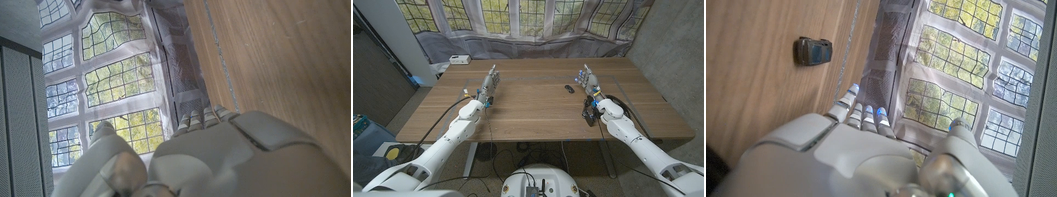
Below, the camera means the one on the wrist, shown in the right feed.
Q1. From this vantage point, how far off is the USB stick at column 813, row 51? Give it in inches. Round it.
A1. 6 inches, roughly.

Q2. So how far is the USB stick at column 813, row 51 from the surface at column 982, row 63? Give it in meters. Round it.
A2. Roughly 0.68 meters.

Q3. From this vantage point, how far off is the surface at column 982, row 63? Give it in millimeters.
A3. It's 556 millimeters away.

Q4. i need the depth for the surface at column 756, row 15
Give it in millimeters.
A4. Depth: 95 millimeters.

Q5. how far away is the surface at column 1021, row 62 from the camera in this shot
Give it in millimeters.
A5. Depth: 586 millimeters.

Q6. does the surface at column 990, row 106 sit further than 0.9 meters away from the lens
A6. no

